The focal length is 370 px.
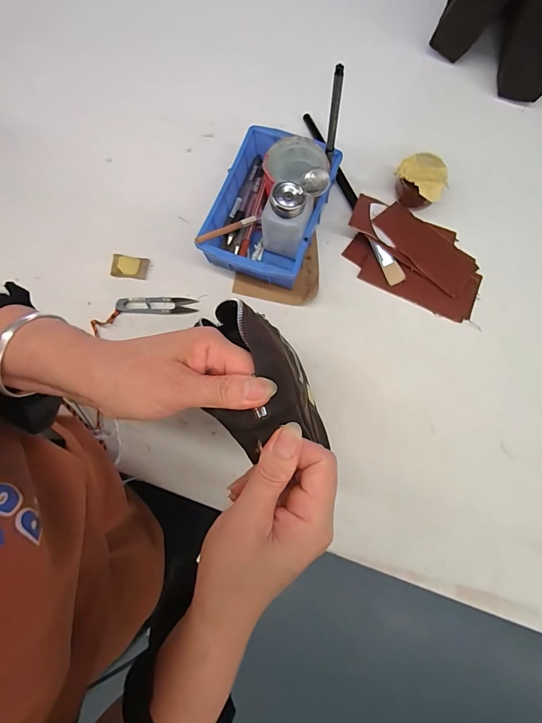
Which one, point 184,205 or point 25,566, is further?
point 184,205

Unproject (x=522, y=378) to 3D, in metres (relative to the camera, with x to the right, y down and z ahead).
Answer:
(0.314, 0.019, 0.436)

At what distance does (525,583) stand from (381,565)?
0.161 meters

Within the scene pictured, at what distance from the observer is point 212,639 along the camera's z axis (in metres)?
0.219

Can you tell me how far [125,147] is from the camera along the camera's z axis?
54.9 centimetres

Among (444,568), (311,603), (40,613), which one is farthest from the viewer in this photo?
(311,603)

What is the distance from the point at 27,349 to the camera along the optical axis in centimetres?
24.5

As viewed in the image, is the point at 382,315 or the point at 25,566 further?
the point at 382,315

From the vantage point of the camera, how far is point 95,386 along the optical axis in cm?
23.4

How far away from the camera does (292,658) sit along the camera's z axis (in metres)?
1.639

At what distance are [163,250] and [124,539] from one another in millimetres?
354

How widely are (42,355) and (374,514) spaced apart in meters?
0.371

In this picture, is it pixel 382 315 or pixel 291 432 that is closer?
pixel 291 432

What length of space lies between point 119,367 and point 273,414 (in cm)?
9.9

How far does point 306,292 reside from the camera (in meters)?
0.477

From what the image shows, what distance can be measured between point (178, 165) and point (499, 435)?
579 mm

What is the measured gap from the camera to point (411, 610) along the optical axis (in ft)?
5.160

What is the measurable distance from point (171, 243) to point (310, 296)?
21.4 centimetres

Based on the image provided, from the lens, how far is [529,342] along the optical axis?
1.441ft

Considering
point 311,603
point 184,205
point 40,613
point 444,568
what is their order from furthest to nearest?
point 311,603
point 184,205
point 444,568
point 40,613

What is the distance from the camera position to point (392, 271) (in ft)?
1.530

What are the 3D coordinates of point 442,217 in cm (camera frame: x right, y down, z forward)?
(24.7, -20.9, 49.1)

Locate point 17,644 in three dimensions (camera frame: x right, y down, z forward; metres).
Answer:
(-0.118, 0.132, 0.197)
